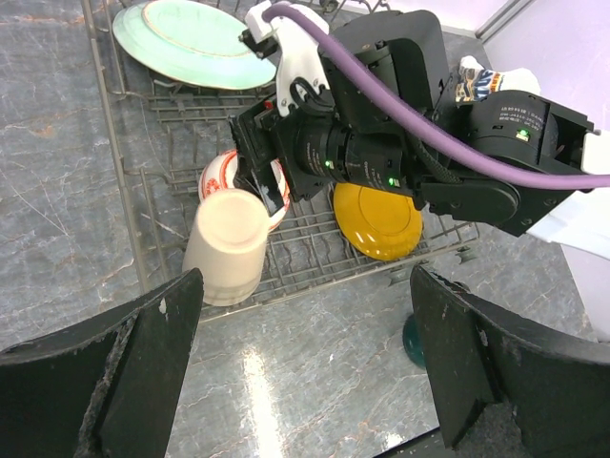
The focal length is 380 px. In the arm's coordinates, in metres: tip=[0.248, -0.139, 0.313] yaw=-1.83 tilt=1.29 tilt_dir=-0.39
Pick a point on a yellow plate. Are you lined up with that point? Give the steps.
Yellow plate: pixel (379, 221)
Going straight down, the gripper lands at: (196, 341)
Error right in the picture ≈ 0.227 m
Error up in the picture ≈ 0.167 m
Picture right, in the arm's axes = (cos(yaw), sin(yaw)) = (cos(-1.83), sin(-1.83)) = (-0.256, -0.967)
Picture up, in the arm's axes = (-sin(yaw), cos(yaw)) = (0.967, -0.256)
Move = error right × picture right + error up × picture up = 0.227 × (-0.256, -0.967) + 0.167 × (0.967, -0.256) = (0.103, -0.262) m
Target = tip + move = (0.248, -0.139) + (0.103, -0.262) = (0.351, -0.401) m
Distance to move = √(0.103² + (-0.262)²) = 0.282 m
Lined up (within 0.02 m)? 0.282 ≥ 0.02, so no
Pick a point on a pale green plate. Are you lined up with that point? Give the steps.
Pale green plate: pixel (183, 38)
Going straight down, the gripper lands at: (196, 341)
Error right in the picture ≈ -0.063 m
Error up in the picture ≈ 0.333 m
Picture right, in the arm's axes = (cos(yaw), sin(yaw)) = (cos(-1.83), sin(-1.83)) = (-0.256, -0.967)
Picture up, in the arm's axes = (-sin(yaw), cos(yaw)) = (0.967, -0.256)
Move = error right × picture right + error up × picture up = -0.063 × (-0.256, -0.967) + 0.333 × (0.967, -0.256) = (0.338, -0.024) m
Target = tip + move = (0.248, -0.139) + (0.338, -0.024) = (0.586, -0.163) m
Distance to move = √(0.338² + (-0.024)²) = 0.339 m
Lined up (within 0.02 m)? 0.339 ≥ 0.02, so no
